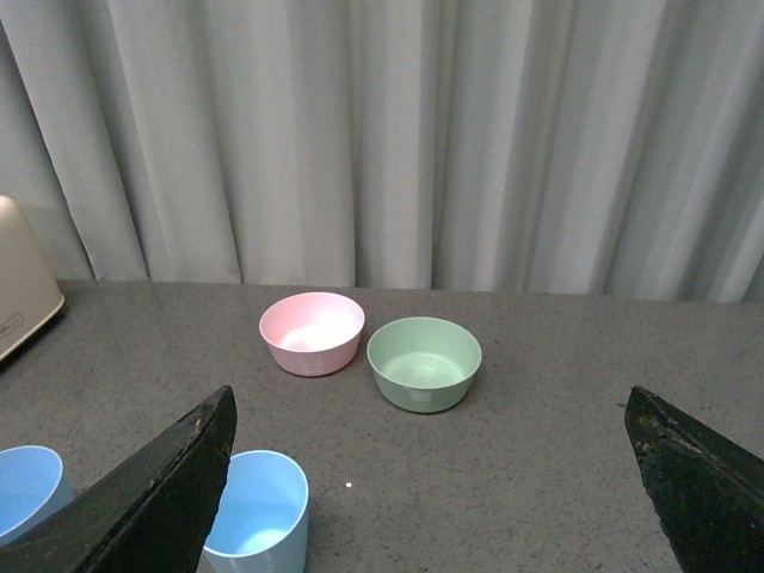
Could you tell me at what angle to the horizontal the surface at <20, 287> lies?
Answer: 89 deg
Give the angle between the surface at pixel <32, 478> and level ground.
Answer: 76 deg
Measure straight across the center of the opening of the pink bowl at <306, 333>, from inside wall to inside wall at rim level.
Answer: 4.6 in
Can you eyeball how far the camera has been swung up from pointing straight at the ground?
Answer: 61 deg
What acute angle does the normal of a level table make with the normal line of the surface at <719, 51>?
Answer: 86 deg
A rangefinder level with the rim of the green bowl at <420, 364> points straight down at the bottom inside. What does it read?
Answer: 1.7 in
